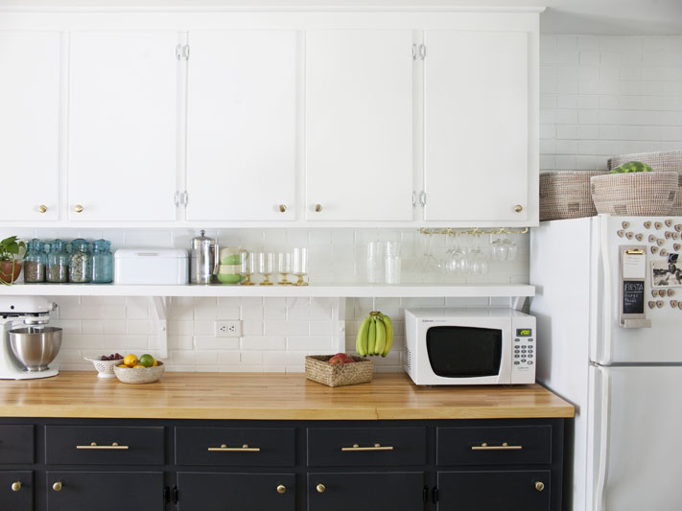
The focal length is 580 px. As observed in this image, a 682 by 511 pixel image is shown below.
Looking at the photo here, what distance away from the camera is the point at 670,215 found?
7.39ft

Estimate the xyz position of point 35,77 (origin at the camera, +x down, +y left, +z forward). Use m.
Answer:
(-0.78, 1.33, 2.50)

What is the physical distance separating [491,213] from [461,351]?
614 mm

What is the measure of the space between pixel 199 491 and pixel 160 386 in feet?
1.72

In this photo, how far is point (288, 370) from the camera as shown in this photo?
9.34ft

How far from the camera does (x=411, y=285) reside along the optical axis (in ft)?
8.93

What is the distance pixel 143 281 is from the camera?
8.56 ft

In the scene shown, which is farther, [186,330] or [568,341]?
[186,330]

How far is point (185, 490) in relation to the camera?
2219 millimetres

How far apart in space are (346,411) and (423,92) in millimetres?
1385

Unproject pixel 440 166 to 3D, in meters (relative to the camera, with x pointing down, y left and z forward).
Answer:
(-0.39, -0.43, 2.49)

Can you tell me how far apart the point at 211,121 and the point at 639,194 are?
1.76 m

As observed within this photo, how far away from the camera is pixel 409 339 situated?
265 centimetres

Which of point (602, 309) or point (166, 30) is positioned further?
point (166, 30)

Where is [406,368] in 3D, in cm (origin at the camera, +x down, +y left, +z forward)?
(54, -31, 275)

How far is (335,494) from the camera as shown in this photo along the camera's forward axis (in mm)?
2211

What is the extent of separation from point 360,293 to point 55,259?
1.44 meters

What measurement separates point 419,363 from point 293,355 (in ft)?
2.23

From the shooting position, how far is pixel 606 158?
288 centimetres

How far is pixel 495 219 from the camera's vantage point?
2504mm

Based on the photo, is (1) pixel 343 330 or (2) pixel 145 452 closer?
(2) pixel 145 452
